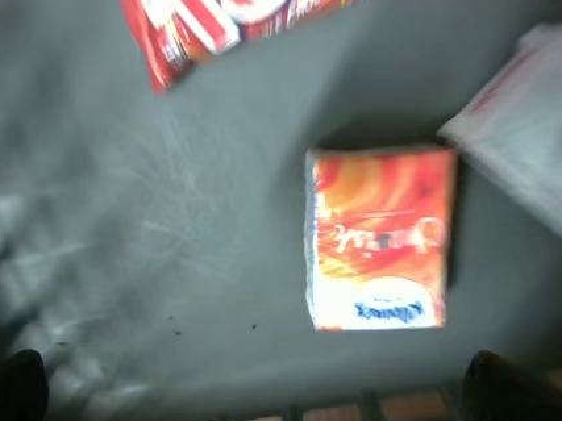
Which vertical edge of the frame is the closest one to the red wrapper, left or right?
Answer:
left
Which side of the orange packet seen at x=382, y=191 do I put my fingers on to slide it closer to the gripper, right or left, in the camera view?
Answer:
right
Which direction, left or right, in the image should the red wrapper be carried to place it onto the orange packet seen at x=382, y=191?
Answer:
right
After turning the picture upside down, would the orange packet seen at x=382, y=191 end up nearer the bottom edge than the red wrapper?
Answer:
no
